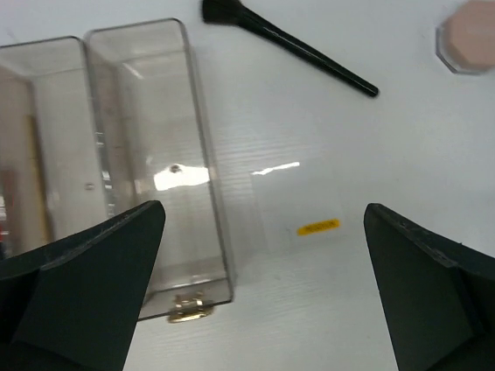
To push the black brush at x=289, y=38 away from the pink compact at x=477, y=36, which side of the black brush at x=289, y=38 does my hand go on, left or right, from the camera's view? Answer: right
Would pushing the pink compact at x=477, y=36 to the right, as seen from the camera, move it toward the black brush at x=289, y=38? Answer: no
